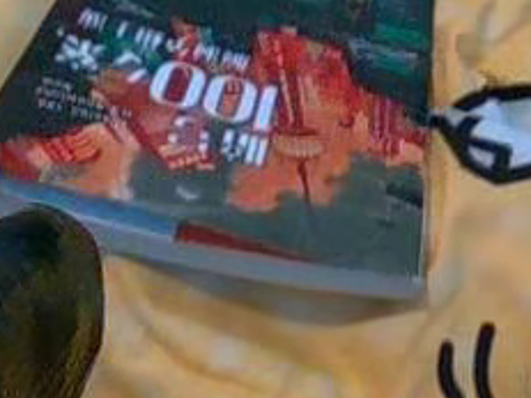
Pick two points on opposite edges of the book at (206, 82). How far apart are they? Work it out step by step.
True size ≈ 13.7 cm
Edge pixels: (38, 34), (425, 145)
Size in the image = √((425 - 38)² + (145 - 34)²) = 403 px
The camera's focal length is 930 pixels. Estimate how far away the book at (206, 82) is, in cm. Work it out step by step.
Depth = focal length · true size / size in the image = 930 · 13.7 / 403 = 31.6 cm
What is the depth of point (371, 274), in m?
0.272
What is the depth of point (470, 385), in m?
0.275
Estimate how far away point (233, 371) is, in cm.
27.1
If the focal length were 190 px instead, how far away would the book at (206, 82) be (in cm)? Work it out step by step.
Depth = focal length · true size / size in the image = 190 · 13.7 / 403 = 6.5 cm
